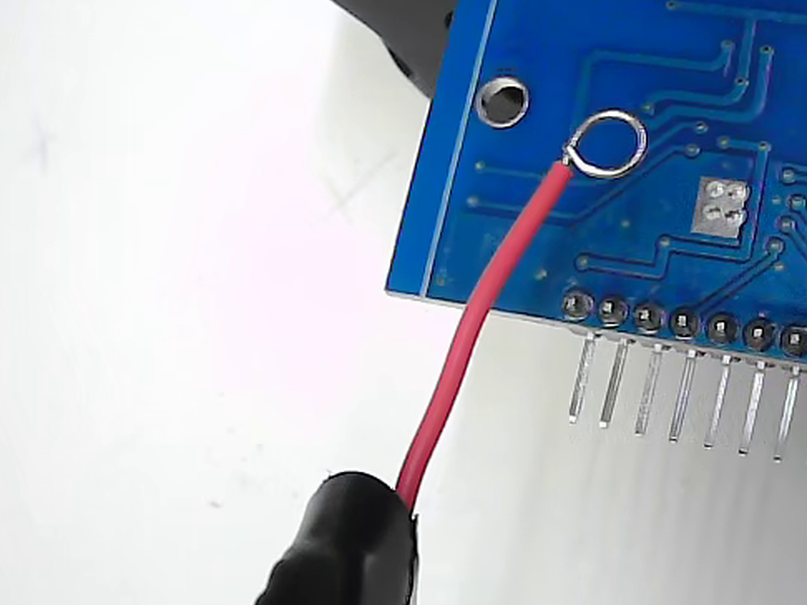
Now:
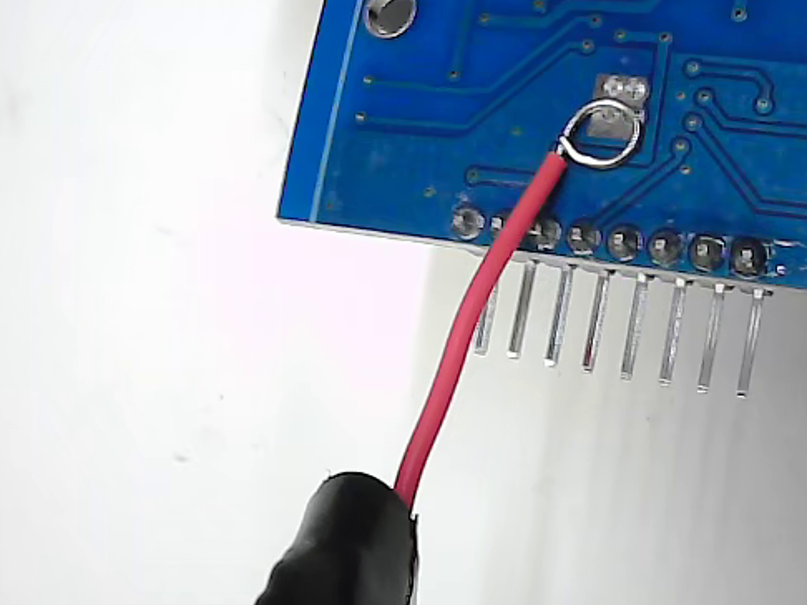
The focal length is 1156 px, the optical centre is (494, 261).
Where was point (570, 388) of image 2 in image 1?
[616, 454]
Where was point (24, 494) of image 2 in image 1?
[44, 536]
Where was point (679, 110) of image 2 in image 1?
[775, 213]
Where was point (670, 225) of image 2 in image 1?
[764, 315]
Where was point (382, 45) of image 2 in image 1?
[494, 133]
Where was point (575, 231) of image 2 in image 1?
[680, 318]
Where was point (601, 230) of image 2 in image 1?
[702, 317]
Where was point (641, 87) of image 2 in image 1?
[741, 190]
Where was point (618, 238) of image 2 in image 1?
[720, 326]
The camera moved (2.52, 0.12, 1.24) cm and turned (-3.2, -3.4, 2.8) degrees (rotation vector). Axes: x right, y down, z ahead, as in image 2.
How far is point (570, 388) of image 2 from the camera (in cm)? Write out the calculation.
In image 1: (616, 454)
Lens distortion: small
Corrected for the turn = (616, 454) rotated by (3.2, 3.4, -2.8) degrees = (692, 382)
Disparity in x = 692 - 570 = 122 px
Pixels from centre = 692 - 494 = 198 px
Depth = (focal length * move right - pixels from centre * move ahead) / disparity = (1156 * 2.52 - 198 * 1.24) / 122 = (2913.12 - 245.52) / 122 = 2667.6 / 122 = 21.9 cm
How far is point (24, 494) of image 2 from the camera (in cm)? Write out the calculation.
In image 1: (44, 536)
Lens distortion: too large to triangulate
Estimated depth ≈ 27.7 cm
